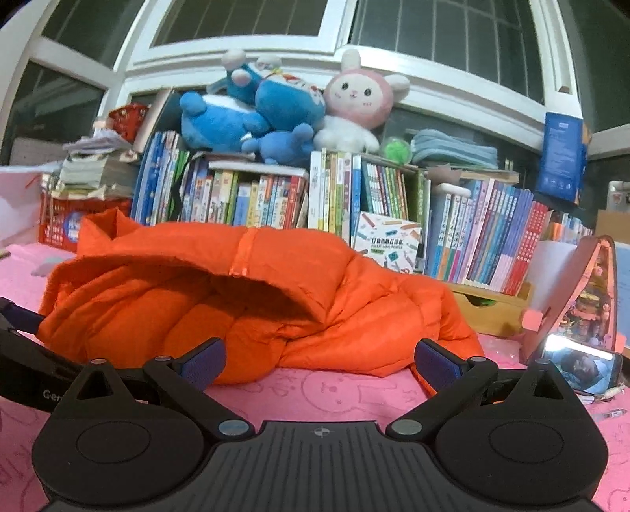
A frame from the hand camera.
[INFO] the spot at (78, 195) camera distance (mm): 422
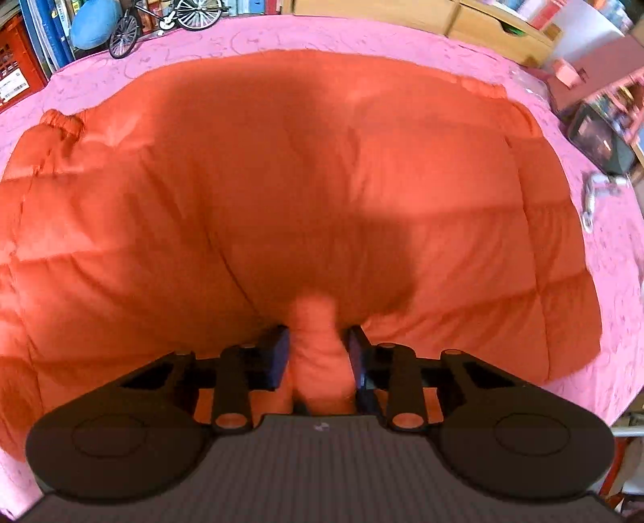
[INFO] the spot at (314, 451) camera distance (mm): 52
